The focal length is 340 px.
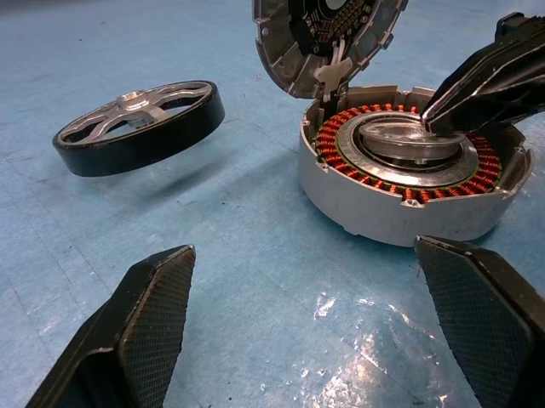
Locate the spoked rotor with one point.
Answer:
[140, 123]

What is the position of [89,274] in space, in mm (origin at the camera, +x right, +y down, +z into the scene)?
(-76, 27, 136)

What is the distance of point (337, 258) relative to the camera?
14.3 centimetres

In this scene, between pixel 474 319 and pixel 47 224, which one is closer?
pixel 474 319

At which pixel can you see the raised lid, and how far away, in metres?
(328, 38), 0.155 metres

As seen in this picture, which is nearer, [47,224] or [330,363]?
[330,363]

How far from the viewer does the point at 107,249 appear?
14.5cm

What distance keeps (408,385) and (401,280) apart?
0.041 m

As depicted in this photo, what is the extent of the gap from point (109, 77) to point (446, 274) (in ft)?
0.928

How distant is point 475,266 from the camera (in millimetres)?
75

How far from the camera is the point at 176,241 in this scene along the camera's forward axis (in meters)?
0.148

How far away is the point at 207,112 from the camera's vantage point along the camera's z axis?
16.2 centimetres

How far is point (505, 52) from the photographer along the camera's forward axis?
0.119 meters

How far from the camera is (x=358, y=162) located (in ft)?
0.471

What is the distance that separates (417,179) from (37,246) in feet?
0.545

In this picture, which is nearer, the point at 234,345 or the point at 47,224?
the point at 234,345

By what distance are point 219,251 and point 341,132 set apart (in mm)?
81

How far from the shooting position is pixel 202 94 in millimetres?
176

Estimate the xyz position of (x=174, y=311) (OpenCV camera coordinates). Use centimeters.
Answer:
(-2.6, 2.7, 8.8)
